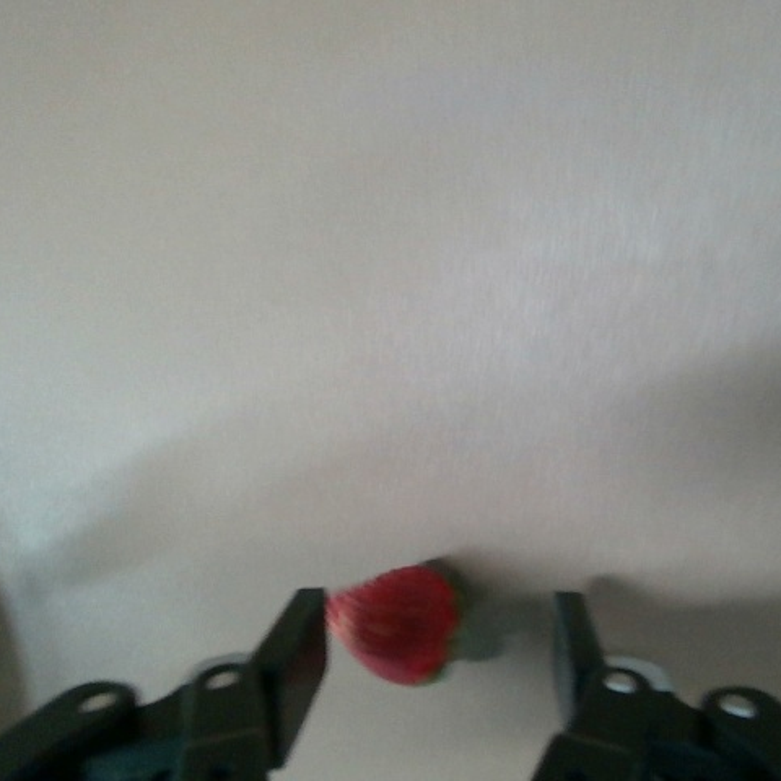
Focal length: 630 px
Hey, how wide's the strawberry at (x=399, y=622), in meters?
Answer: 0.031 m
